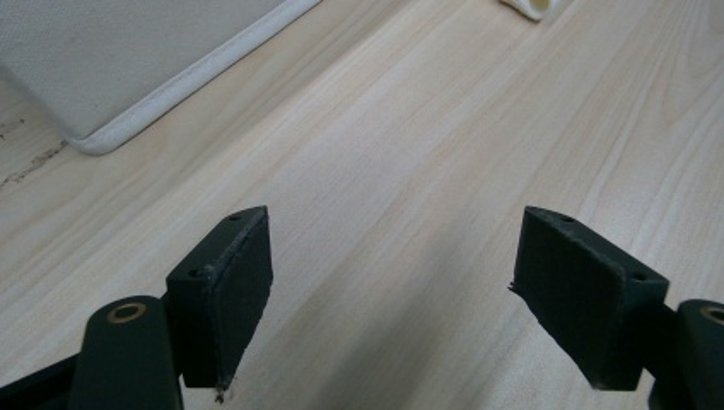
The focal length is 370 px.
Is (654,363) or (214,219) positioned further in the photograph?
(214,219)

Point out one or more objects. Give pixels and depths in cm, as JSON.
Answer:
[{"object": "white fabric bin", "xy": [127, 69], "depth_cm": 14.1}]

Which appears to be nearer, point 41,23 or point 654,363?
point 654,363

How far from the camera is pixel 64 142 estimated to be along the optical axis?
6.07 inches

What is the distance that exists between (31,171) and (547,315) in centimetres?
19.1

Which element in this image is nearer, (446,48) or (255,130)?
(255,130)

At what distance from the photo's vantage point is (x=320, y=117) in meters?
0.167

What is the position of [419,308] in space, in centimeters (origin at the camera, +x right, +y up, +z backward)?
(2.1, -3.7, -13.4)

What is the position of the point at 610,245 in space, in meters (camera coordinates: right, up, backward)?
(0.052, -0.008, -0.077)

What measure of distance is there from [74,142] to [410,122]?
13.9 cm

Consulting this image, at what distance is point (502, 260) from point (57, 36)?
172 millimetres

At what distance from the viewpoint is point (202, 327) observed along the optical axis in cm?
6.5

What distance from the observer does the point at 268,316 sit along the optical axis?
130mm

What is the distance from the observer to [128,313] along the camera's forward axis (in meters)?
0.066

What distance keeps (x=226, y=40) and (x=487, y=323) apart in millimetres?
165

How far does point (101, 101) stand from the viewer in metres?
0.141

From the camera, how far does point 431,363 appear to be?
12.6 centimetres

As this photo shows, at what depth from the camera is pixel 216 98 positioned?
169 millimetres
